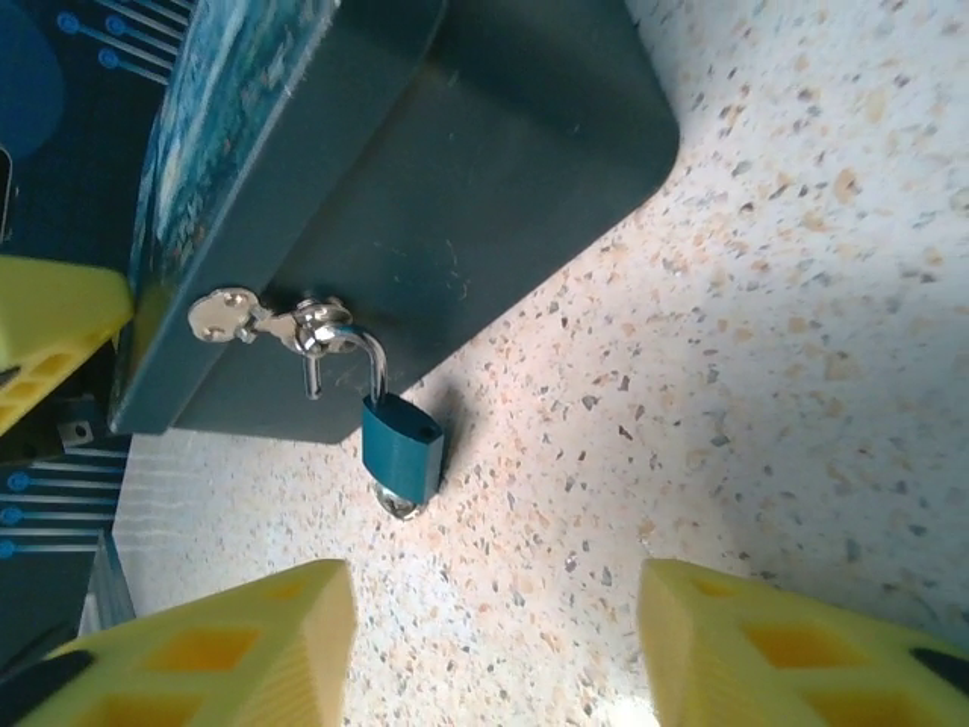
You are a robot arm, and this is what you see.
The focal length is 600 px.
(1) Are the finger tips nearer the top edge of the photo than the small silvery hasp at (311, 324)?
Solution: no
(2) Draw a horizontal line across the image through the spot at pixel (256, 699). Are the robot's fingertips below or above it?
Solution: above
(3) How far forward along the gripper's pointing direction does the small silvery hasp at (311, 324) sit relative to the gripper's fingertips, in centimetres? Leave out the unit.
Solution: 6.2
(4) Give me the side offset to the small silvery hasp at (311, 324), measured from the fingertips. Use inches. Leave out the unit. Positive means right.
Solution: -1.7
